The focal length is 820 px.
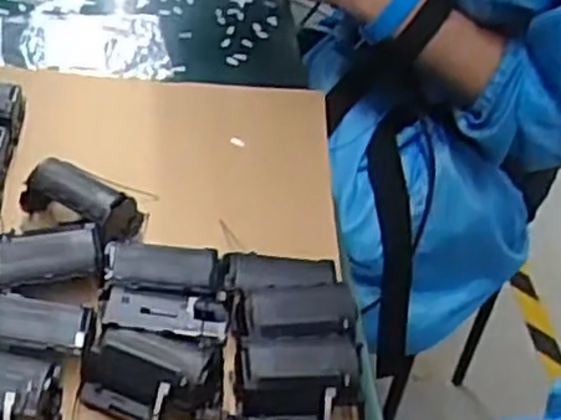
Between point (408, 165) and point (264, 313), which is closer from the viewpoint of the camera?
point (264, 313)

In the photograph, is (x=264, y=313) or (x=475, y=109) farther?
(x=475, y=109)

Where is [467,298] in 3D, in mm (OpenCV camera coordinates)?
(197, 96, 901)

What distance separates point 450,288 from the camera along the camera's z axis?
2.909 feet

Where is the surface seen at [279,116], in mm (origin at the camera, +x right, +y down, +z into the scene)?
(-2, -77, 693)

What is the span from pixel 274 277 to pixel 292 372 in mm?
66

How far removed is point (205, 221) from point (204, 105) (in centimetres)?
13.0

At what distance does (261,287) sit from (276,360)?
50 mm

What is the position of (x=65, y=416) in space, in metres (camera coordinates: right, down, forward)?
(-0.117, 0.113, 0.435)

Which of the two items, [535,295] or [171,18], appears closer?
[171,18]

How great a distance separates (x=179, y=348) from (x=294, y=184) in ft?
1.111

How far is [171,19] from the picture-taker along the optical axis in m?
0.751

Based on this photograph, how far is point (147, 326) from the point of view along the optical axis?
437 millimetres

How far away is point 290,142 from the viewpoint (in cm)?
71.5

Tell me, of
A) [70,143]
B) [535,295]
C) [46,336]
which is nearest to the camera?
[46,336]

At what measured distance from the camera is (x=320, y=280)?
485 millimetres

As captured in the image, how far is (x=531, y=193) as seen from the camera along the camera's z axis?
94.7 centimetres

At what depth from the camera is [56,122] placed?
655 mm

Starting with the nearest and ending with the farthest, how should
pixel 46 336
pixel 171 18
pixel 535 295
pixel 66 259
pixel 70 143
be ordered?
1. pixel 46 336
2. pixel 66 259
3. pixel 70 143
4. pixel 171 18
5. pixel 535 295

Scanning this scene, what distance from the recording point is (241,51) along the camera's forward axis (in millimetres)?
723

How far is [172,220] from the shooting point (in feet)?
2.485

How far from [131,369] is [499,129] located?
429mm

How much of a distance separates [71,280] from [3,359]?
2.99 inches
